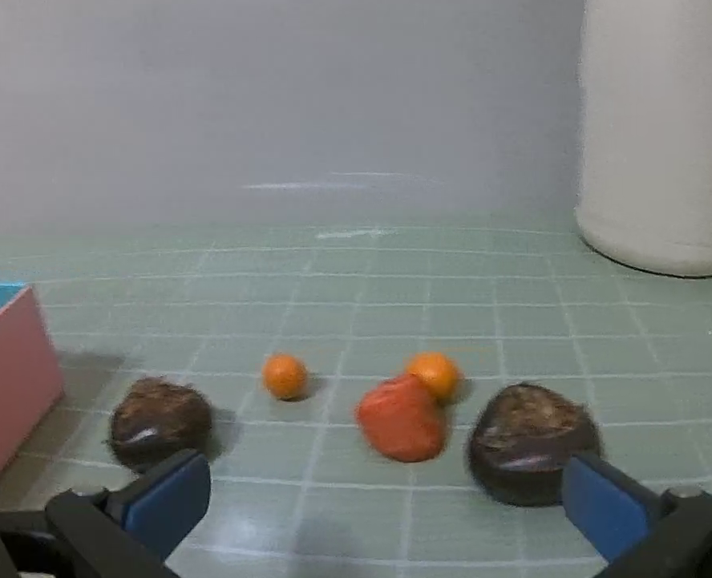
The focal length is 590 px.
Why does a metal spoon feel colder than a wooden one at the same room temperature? Metal conducts heat away from your hand faster than wood does.
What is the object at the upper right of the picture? It is a smooth, white, rounded container or cylinder, only partly in view.
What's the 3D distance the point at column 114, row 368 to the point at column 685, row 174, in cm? 31.8
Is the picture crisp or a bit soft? It is a bit soft, with fine details looking slightly blurred.
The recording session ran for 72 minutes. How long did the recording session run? 72 minutes
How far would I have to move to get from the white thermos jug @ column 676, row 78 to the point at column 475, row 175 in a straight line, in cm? 19.6
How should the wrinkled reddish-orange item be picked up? Gently, with a light grip
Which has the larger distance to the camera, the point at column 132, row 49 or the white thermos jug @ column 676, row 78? point at column 132, row 49
